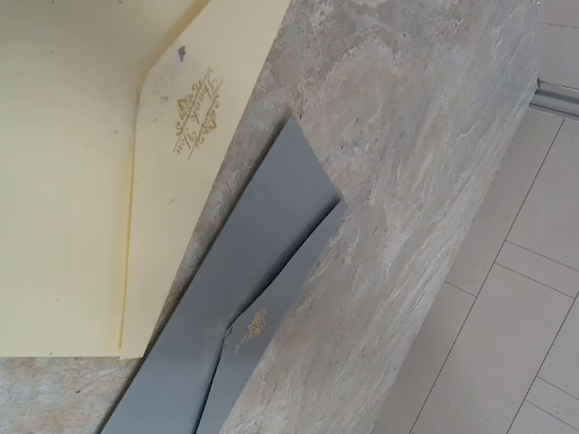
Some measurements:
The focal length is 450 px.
**Question:** I'd like to know the distance between the spot at x=257, y=67 and the spot at x=159, y=20. (Unit: cm)
**Answer:** 5.8

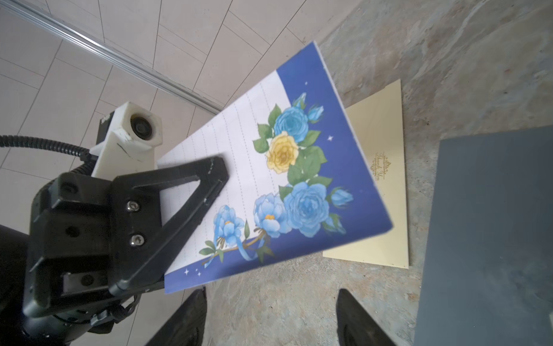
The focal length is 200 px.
**Question:** I'd like to know the distance between the spot at x=438, y=190 and the spot at x=124, y=150. (Unit: cm)
**Answer:** 28.8

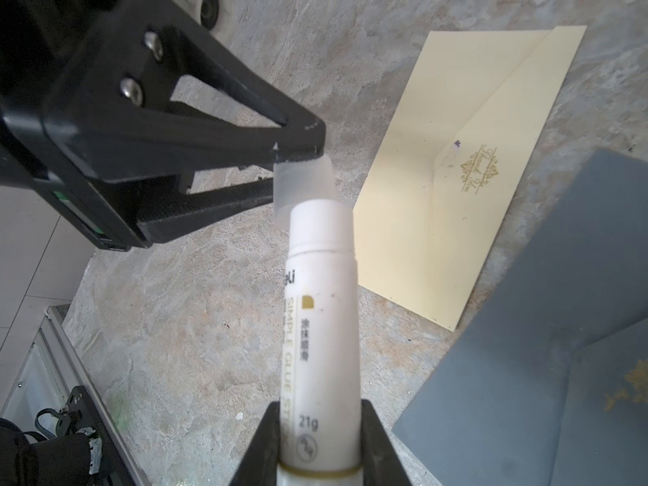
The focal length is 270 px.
**Question:** I'd like to know the distance between the spot at x=269, y=388 and the spot at x=216, y=285. (Unit: cm)
**Answer:** 12.6

